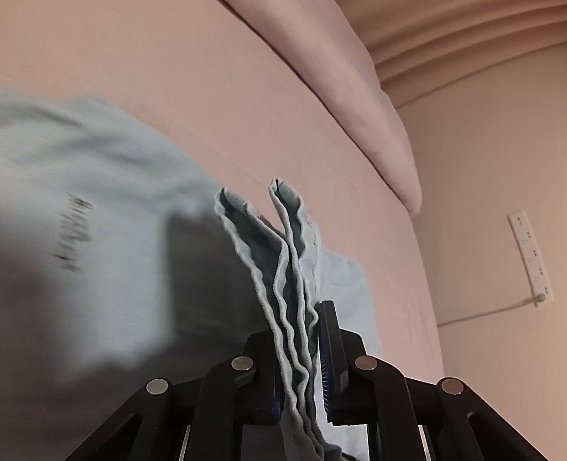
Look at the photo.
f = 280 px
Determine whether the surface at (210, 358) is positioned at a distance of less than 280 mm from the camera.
Yes.

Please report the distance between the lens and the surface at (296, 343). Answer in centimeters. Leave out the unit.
10.3

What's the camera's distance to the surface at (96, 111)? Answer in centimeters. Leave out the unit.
10.9

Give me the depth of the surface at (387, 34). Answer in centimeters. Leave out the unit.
98.4

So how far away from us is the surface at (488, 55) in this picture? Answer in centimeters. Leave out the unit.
97.3

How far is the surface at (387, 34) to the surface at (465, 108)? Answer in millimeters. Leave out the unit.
527

